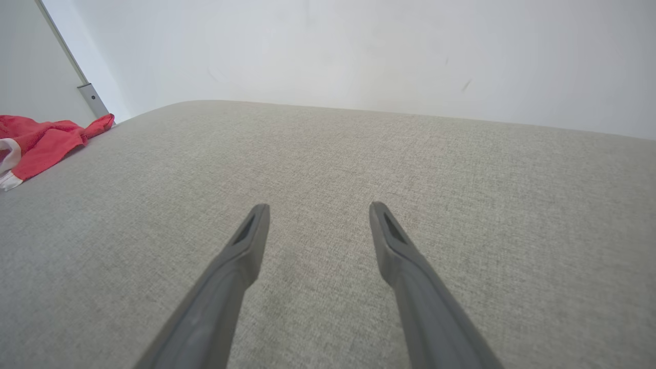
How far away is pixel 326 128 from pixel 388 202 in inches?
5.65

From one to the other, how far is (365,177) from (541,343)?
12.6 centimetres

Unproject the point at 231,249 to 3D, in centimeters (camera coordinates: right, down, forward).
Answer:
(-3.3, 1.5, 8.5)

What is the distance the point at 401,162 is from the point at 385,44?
1.005 feet

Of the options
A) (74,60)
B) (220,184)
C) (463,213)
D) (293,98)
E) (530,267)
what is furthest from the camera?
(74,60)

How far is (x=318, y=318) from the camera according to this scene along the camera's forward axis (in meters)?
0.107

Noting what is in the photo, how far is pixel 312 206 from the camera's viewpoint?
0.531 ft

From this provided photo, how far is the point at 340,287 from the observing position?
0.116 m

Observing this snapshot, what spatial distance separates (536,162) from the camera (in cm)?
17.3

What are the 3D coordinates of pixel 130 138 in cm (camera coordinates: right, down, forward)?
(-26.4, -8.7, 32.4)

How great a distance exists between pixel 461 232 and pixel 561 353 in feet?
0.200

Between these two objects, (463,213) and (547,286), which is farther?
(463,213)

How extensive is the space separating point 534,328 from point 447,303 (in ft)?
0.179

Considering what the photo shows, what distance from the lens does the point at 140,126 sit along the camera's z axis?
0.370m

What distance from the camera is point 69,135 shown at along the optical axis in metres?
0.333

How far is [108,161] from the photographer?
269mm

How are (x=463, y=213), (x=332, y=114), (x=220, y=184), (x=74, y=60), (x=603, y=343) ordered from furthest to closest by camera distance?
(x=74, y=60), (x=332, y=114), (x=220, y=184), (x=463, y=213), (x=603, y=343)

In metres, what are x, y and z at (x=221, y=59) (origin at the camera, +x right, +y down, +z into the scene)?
(-0.250, -0.333, 0.571)

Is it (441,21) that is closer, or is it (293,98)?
(441,21)

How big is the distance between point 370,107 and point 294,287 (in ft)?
1.376

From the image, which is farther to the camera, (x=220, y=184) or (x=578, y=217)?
(x=220, y=184)

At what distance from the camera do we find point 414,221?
14.0 cm

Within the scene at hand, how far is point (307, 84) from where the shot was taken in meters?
0.501
